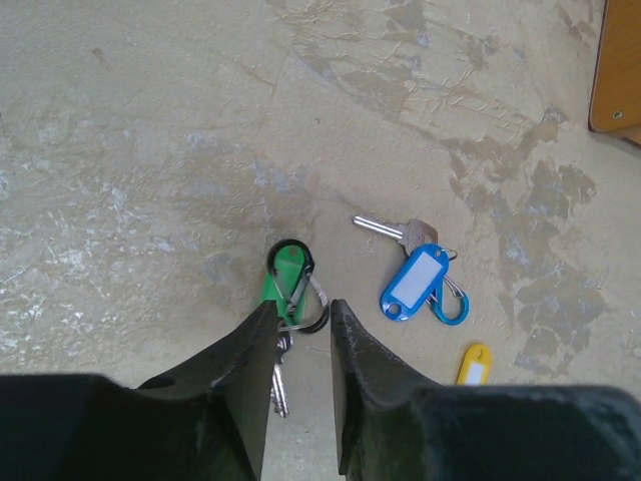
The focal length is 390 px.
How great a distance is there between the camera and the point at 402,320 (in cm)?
21.7

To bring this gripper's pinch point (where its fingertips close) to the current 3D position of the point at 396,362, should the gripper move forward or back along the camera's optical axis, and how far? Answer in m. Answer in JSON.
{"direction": "back", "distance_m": 0.062}

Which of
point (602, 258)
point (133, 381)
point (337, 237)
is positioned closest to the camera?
point (133, 381)

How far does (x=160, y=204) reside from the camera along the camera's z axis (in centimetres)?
18.2

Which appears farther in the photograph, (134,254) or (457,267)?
(457,267)

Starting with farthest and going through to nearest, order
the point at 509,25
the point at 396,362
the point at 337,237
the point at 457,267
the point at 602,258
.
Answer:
the point at 602,258
the point at 509,25
the point at 457,267
the point at 337,237
the point at 396,362

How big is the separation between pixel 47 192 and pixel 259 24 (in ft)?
0.429

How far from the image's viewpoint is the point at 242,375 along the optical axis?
3.19 inches

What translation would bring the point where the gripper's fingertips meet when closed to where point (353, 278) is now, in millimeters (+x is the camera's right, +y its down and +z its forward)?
(23, -6, 65)

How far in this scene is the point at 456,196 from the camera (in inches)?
9.38

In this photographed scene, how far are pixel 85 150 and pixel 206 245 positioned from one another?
0.067m

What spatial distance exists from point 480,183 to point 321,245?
0.113 m

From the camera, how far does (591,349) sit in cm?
27.2

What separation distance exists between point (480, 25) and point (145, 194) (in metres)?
0.230

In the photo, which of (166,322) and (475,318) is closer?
(166,322)

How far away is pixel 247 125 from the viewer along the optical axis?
197mm

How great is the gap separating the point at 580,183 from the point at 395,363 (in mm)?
261

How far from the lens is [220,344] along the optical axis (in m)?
0.097

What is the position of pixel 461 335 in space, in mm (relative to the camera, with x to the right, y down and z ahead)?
(82, 55, 235)

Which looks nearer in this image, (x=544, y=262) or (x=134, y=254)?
(x=134, y=254)

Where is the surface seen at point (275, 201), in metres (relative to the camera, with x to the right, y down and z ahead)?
(-0.025, -0.022, 0.200)

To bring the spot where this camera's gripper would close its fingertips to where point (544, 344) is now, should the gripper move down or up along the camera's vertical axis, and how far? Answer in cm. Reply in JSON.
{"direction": "down", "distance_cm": 4.2}

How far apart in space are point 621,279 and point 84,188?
0.349 meters

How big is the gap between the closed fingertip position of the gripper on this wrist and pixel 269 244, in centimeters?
5.9

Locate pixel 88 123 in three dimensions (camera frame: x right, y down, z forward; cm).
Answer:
(-10.6, -5.4, 17.3)

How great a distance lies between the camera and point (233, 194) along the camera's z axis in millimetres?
193

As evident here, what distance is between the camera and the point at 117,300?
0.174m
